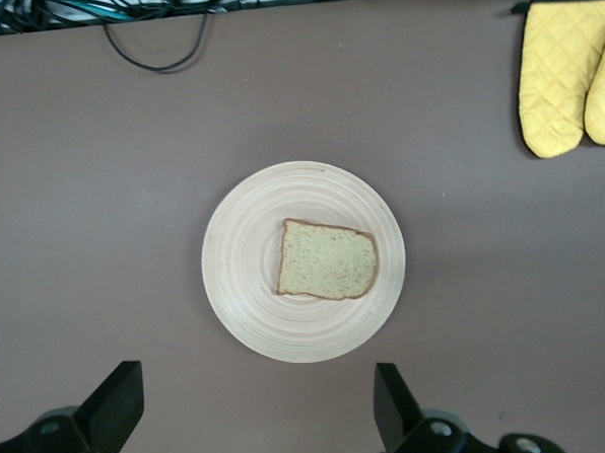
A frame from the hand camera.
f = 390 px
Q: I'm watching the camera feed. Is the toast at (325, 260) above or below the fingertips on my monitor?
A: In the image, the toast at (325, 260) is above the fingertips.
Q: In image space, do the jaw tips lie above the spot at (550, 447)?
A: Yes.
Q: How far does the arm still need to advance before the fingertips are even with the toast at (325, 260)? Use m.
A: 0.431 m more.
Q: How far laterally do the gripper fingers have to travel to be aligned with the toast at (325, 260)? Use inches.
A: From here, 2.9 in right.
